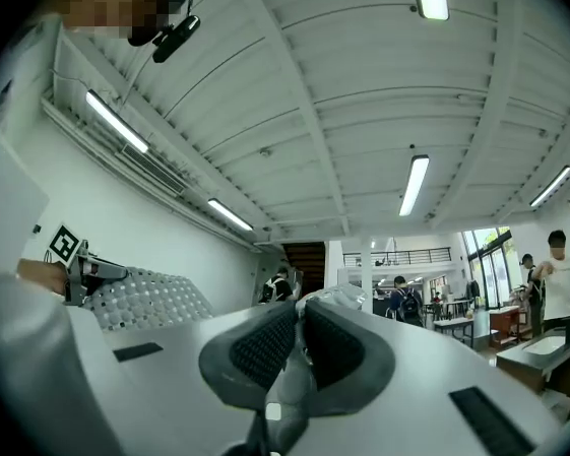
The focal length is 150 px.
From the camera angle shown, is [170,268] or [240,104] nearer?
[240,104]

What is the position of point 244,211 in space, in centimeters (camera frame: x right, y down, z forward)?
(-86.8, -34.4, 322.3)

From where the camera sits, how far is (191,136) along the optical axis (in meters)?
1.700

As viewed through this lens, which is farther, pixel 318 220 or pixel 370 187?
pixel 318 220

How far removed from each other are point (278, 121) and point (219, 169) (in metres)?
1.272

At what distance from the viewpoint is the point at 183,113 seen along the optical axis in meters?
1.384

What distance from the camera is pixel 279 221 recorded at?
321.2cm

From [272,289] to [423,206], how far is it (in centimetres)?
310.1

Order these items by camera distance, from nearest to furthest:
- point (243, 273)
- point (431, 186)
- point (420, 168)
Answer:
1. point (420, 168)
2. point (431, 186)
3. point (243, 273)

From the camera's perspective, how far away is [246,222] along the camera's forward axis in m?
3.100

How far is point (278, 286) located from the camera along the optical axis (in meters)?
2.587

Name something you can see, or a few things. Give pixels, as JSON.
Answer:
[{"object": "mat", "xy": [140, 301]}]

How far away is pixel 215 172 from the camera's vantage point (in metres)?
2.212

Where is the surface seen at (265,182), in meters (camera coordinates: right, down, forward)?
(-0.314, -0.727, 2.382)

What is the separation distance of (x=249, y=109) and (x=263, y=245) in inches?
146.38

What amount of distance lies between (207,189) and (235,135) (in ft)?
4.589

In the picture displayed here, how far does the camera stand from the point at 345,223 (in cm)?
280.9

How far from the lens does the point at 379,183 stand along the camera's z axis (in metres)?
1.919
